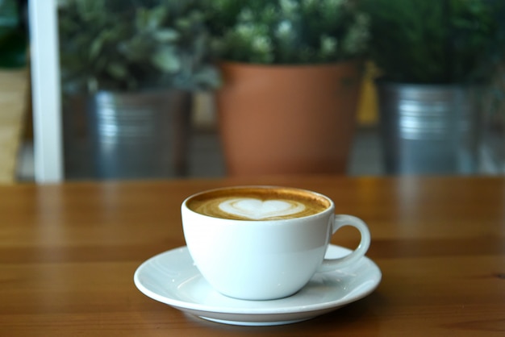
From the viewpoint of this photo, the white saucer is 29.5 in away.
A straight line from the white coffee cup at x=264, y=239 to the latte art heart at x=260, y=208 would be 1.6 in long.
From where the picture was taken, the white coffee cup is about 29.9 in away.
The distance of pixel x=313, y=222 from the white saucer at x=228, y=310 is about 3.4 in.
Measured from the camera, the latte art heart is 31.3 in away.
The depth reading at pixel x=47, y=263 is 34.9 in.
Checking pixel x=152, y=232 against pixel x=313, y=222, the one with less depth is pixel x=313, y=222.
